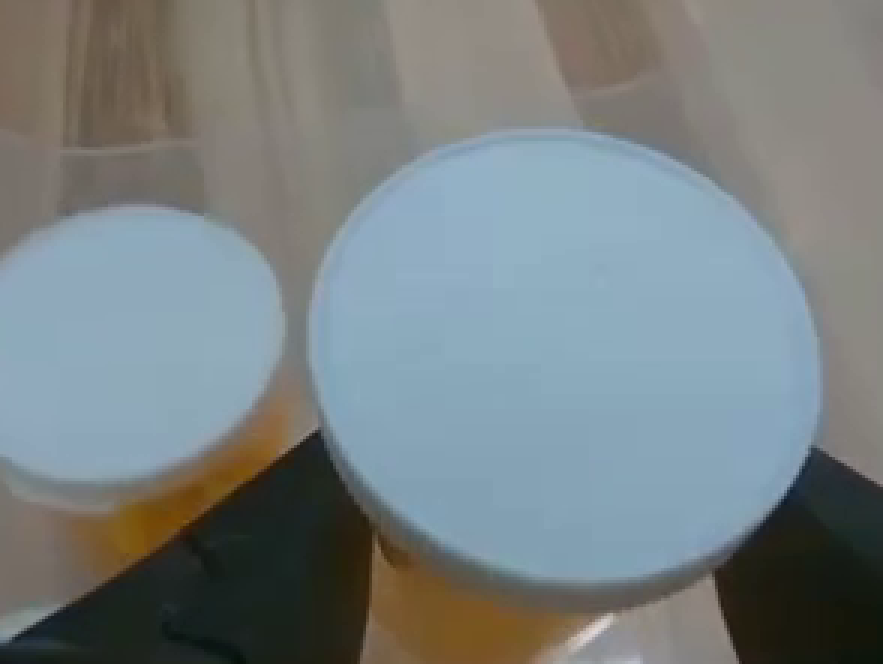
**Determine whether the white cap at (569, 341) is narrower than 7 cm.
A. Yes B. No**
A

